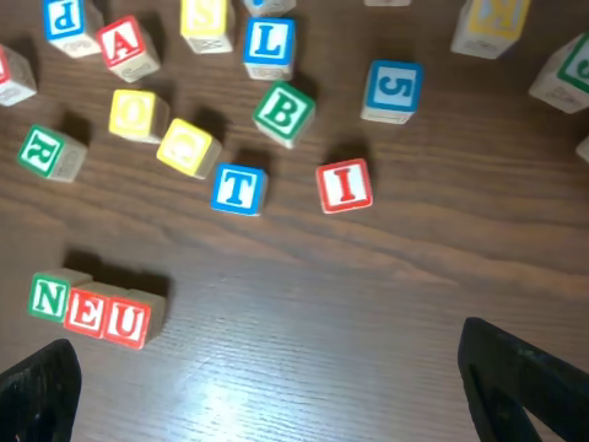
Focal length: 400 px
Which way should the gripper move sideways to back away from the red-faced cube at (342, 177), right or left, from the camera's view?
Left.
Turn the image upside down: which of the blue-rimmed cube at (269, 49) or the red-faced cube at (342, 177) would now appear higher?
The red-faced cube.
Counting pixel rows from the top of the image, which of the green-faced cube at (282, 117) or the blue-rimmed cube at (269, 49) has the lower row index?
The blue-rimmed cube.
